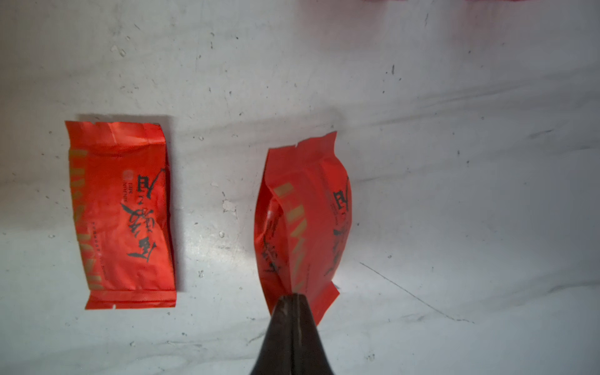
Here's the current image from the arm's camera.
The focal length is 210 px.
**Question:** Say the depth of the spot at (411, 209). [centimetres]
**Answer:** around 14.1 centimetres

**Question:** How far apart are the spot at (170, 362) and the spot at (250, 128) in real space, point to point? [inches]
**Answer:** around 6.4 inches

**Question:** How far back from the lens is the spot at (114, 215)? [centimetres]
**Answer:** around 12.3 centimetres

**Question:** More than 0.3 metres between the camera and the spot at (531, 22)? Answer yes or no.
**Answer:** no

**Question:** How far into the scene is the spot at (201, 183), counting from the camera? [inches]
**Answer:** around 5.2 inches

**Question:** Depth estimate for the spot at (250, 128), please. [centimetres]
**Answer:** around 12.9 centimetres

